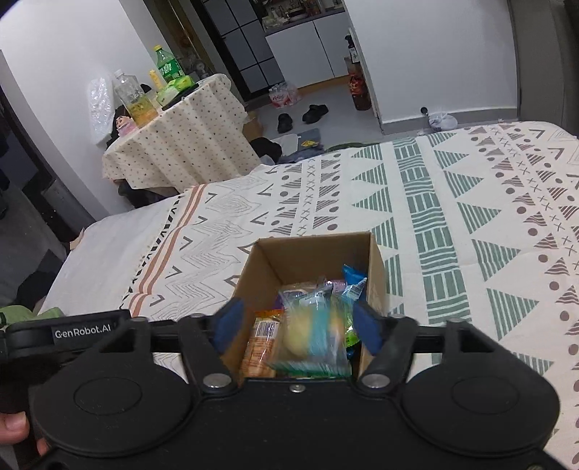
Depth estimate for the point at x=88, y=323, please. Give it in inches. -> approx. 4.2 inches
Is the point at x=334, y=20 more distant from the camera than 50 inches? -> yes
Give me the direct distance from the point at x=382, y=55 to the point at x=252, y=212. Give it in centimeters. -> approx. 116.2 centimeters
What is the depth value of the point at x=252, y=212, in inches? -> approx. 23.4 inches
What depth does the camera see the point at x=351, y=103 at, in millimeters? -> approx. 1897 millimeters
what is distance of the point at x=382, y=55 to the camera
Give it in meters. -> approx. 1.115 meters
